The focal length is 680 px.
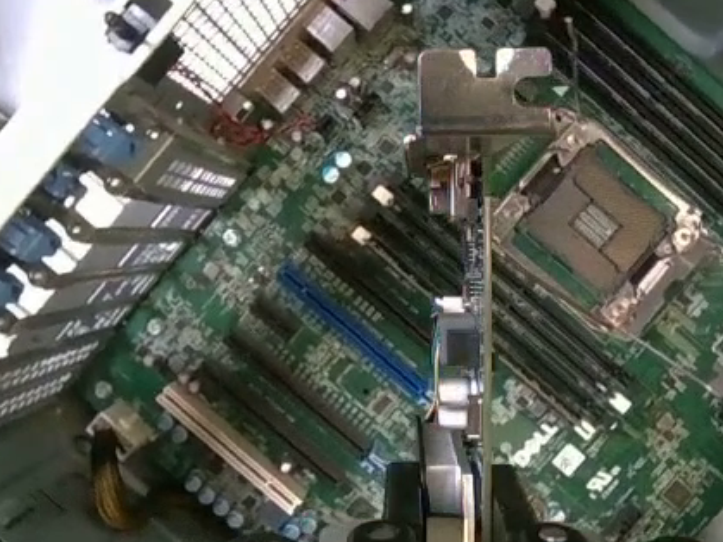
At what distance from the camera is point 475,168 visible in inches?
5.83

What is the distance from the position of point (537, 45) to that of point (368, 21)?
3.30 inches

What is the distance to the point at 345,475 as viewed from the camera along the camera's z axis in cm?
33.4

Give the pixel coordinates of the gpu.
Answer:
(466, 283)

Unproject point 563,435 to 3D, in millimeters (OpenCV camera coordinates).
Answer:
(99, 81, 328)

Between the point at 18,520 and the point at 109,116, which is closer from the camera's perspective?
the point at 109,116

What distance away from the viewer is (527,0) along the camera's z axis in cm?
31.7

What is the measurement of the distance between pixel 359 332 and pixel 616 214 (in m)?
0.135

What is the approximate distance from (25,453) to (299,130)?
187mm

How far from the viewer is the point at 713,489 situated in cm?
32.3

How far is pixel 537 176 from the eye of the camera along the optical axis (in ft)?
1.056

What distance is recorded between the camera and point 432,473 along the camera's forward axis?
0.444ft

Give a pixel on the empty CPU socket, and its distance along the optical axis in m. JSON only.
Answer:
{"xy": [599, 225], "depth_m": 0.321}

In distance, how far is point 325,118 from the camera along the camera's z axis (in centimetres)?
31.4

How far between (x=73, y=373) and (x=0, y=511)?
8.7cm

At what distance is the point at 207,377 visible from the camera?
330 millimetres

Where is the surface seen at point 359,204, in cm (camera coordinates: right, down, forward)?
(0.0, -3.2, 33.0)

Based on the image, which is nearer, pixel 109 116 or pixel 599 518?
pixel 109 116

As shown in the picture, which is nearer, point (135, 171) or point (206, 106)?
point (135, 171)
